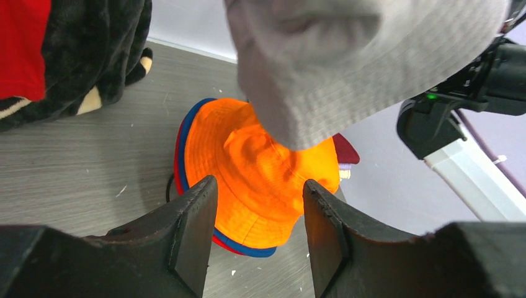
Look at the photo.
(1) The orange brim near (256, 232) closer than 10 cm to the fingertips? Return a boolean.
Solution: False
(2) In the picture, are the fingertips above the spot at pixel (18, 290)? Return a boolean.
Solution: True.
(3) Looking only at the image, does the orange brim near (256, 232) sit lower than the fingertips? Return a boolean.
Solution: True.
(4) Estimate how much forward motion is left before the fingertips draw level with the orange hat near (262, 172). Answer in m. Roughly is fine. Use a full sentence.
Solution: The approach-axis offset between the TCP and the orange hat near (262, 172) is 0.10 m.
